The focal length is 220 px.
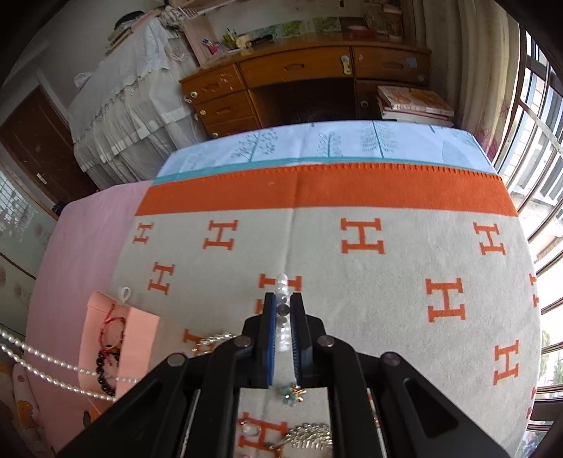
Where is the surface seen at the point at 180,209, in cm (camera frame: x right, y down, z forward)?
(-16.7, -5.5, 32.2)

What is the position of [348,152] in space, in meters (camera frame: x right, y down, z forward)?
(0.099, -0.135, 0.292)

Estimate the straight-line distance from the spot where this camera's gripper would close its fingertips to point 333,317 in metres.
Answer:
0.083

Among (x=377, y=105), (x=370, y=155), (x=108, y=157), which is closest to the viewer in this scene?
(x=370, y=155)

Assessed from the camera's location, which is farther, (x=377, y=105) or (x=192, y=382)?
(x=377, y=105)

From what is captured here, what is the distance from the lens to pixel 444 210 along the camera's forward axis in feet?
0.678

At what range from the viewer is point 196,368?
64 mm

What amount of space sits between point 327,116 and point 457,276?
1.198 metres

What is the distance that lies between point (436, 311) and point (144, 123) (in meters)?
1.461

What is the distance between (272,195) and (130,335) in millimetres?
255

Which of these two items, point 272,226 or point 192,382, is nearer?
point 192,382

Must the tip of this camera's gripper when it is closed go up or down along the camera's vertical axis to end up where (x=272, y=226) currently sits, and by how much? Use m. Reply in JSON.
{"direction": "up", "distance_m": 0.056}

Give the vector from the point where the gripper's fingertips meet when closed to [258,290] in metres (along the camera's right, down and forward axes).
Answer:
(-0.027, 0.013, 0.094)

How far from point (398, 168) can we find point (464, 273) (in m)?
0.163

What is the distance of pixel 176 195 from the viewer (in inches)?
13.58

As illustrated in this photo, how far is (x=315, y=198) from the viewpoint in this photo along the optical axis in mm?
261

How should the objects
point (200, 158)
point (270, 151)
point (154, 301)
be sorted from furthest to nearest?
point (200, 158) > point (270, 151) > point (154, 301)

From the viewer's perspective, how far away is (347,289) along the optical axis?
19.9 centimetres

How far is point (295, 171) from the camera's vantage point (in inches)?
11.51

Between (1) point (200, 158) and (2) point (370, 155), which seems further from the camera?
(1) point (200, 158)

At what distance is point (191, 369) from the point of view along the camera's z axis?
0.063m

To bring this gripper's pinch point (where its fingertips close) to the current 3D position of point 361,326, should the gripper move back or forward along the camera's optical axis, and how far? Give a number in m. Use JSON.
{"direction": "forward", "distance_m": 0.049}

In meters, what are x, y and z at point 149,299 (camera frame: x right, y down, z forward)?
(-0.186, 0.080, 0.253)

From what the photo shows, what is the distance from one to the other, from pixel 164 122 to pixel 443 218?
128.2cm

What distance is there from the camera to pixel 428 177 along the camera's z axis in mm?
234

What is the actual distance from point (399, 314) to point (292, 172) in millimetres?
227

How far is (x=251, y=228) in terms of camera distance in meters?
0.264
